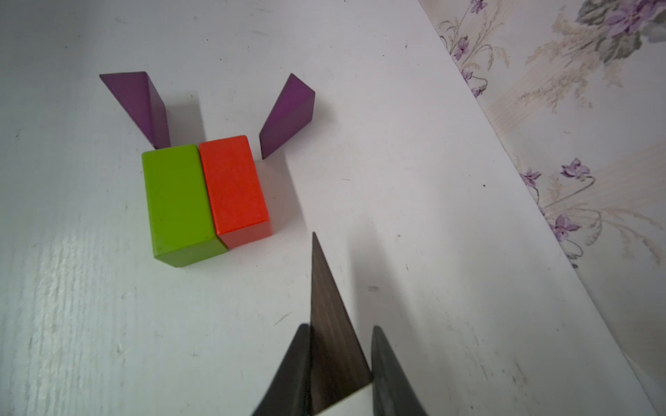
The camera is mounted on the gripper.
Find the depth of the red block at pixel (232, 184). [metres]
Approximately 0.139 metres.
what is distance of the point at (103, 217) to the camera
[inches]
Depth: 5.7 inches.
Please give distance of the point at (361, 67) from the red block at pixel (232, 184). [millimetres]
Best guess: 192 millimetres.
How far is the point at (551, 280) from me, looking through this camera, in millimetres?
The point at (551, 280) sits about 199 millimetres away.
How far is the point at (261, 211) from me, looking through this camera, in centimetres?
Somewhere near 13.7 centimetres.
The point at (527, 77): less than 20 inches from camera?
yes
